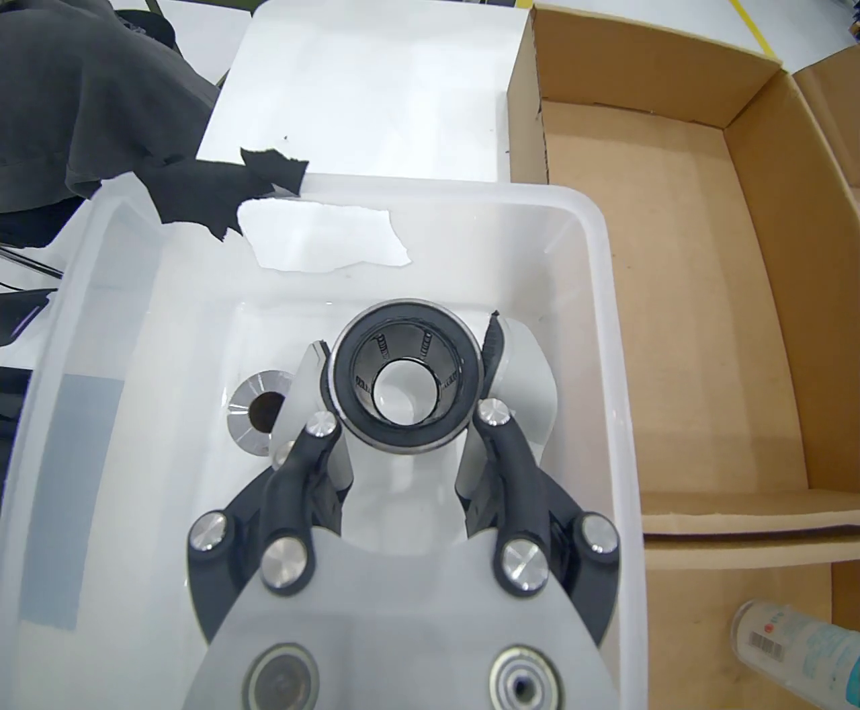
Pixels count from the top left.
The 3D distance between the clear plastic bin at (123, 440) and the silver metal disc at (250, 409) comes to 9.0 cm.
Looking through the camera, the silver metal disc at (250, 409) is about 14.3 cm away.
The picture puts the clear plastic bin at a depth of 16.7 cm.
